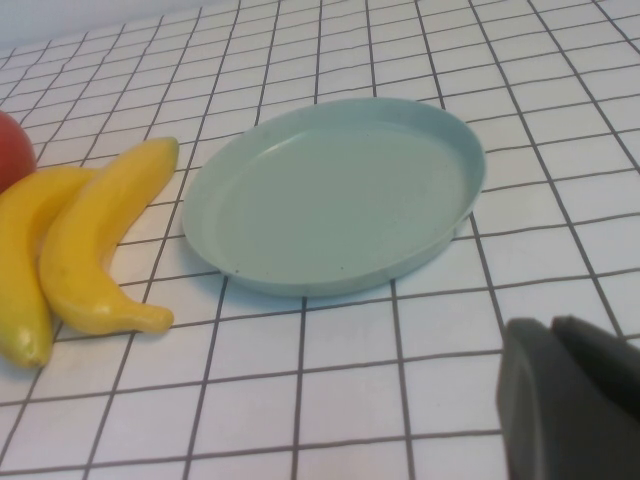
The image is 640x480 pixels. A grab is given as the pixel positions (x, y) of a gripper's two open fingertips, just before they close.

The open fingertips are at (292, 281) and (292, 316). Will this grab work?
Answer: Yes

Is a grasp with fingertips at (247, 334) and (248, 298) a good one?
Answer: No

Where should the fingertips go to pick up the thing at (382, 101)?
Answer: [[422, 212], [496, 240]]

